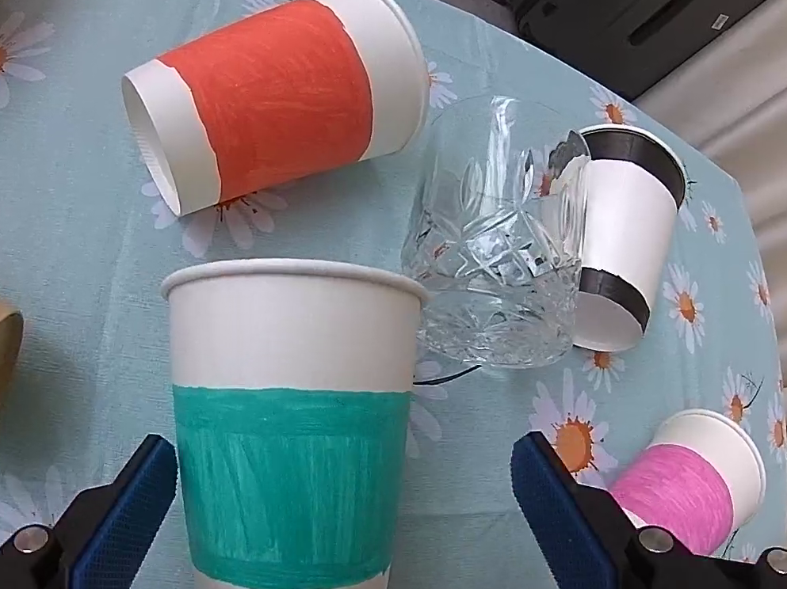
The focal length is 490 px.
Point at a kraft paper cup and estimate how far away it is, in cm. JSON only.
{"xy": [291, 359], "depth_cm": 10.3}
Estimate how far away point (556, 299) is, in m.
0.153
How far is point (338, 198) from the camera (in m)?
0.201
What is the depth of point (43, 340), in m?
0.143
